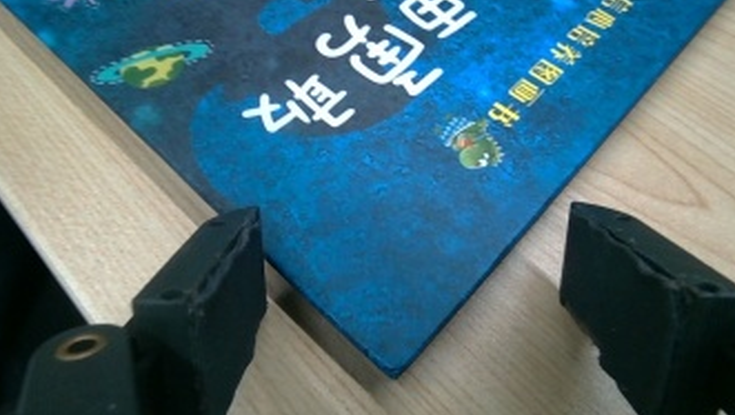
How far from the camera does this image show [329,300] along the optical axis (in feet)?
0.33

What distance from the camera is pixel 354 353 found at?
9.9 centimetres

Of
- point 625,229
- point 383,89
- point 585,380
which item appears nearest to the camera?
point 625,229

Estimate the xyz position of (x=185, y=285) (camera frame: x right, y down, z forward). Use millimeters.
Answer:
(-24, 10, 65)

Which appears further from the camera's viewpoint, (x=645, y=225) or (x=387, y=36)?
(x=387, y=36)

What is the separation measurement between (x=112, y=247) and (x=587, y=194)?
11.4cm

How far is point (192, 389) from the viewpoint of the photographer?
63 millimetres

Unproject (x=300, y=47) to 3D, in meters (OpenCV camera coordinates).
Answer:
(-0.018, -0.044, 0.132)

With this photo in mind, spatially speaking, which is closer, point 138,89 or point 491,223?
point 491,223

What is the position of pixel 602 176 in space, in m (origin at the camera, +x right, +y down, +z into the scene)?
(0.059, -0.008, 0.120)

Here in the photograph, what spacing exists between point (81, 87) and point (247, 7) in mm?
52

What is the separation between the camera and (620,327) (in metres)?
0.07

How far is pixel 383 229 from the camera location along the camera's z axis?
10.6 centimetres

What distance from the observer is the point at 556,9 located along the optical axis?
0.446ft

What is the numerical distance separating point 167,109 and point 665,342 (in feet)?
0.39

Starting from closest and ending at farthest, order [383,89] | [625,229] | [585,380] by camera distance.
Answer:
1. [625,229]
2. [585,380]
3. [383,89]

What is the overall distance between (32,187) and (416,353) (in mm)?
102

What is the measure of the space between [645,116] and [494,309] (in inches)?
2.81

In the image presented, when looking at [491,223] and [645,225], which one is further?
[491,223]

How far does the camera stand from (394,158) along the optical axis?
0.374 feet

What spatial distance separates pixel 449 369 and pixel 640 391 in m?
0.04

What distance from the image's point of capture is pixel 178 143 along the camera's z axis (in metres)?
0.12

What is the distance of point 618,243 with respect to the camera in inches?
2.89
